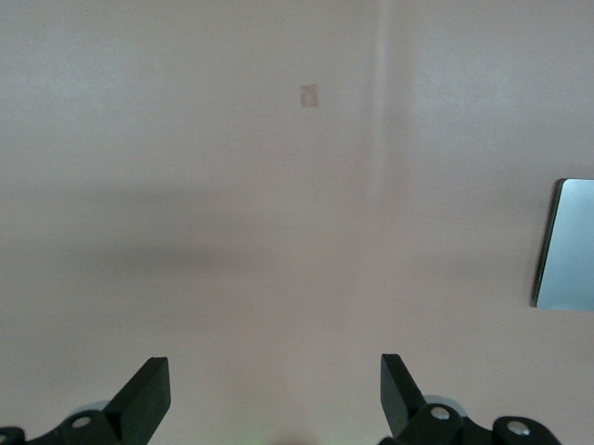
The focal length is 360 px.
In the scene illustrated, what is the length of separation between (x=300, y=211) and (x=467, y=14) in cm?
34.9

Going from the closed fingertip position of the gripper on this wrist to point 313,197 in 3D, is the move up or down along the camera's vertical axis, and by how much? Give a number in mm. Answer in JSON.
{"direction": "up", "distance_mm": 105}

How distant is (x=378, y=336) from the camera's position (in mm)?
593

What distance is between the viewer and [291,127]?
51.1 centimetres

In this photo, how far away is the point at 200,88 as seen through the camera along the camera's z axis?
0.497 metres

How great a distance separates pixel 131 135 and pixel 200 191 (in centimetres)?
12.5

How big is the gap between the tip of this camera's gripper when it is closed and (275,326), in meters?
0.437

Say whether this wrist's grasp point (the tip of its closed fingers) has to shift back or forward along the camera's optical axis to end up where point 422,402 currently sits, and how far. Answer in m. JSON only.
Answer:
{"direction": "back", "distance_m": 0.049}

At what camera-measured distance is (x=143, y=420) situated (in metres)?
0.125

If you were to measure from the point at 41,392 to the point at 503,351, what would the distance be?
79.5cm

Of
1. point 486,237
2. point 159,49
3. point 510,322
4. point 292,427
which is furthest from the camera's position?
point 292,427

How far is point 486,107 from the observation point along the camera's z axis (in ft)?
1.654

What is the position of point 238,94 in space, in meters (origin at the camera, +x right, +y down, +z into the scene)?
(-0.086, -0.185, 0.499)

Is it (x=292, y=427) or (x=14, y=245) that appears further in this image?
(x=292, y=427)

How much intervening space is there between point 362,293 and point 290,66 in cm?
35.5

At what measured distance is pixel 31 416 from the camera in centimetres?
63.1

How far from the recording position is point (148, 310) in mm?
580

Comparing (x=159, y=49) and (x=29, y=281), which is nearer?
(x=159, y=49)

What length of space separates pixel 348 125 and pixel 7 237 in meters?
0.545

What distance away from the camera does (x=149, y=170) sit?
1.722 ft

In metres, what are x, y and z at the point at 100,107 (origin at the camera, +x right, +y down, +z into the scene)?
(-0.281, -0.169, 0.503)

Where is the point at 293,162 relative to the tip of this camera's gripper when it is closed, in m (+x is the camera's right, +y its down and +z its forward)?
(0.001, -0.155, 0.358)

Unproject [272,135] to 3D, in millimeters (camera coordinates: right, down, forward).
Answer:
(-39, -130, 513)

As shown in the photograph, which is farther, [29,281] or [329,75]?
[29,281]

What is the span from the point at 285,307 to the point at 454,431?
49.3cm

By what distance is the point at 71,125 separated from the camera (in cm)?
50.9

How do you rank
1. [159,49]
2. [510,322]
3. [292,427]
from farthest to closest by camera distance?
[292,427]
[510,322]
[159,49]
